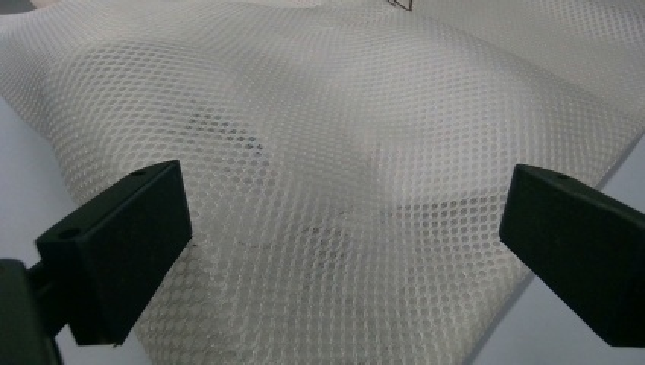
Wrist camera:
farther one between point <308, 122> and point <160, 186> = point <308, 122>
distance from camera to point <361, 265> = 0.13 meters
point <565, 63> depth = 0.22 meters
